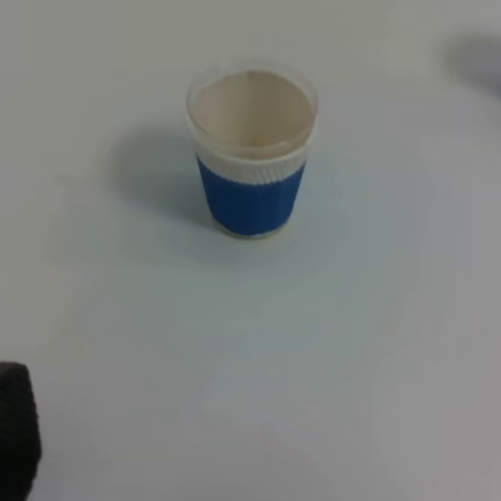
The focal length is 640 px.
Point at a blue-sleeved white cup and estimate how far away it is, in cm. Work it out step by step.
Pixel: (252, 108)
Endpoints: (252, 59), (252, 237)
Span in pixels = 237 − 59 = 178 px
Actual span ≈ 10.9 cm
Distance = focal length × actual span / span in pixels = 640 × 10.9 / 178 = 39.2 cm
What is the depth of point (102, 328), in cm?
38.3
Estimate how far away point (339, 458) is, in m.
0.336
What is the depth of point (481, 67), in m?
0.533
